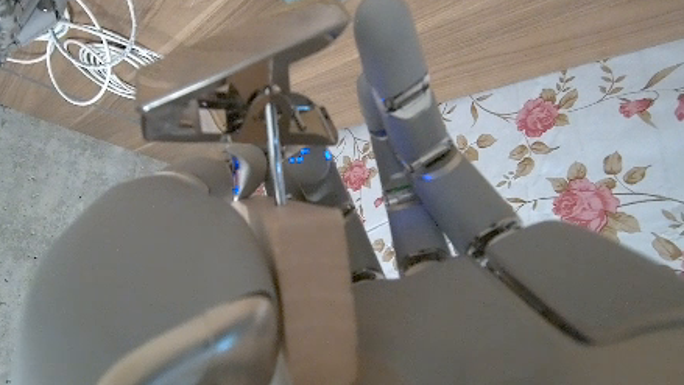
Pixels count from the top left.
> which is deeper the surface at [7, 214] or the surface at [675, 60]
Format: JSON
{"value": "surface at [7, 214]"}
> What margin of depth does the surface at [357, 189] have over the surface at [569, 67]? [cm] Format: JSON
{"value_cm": 16.7}
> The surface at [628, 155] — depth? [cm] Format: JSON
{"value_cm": 43.5}
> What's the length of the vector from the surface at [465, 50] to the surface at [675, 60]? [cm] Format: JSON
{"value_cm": 20.2}
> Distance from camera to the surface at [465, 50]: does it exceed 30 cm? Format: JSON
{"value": true}
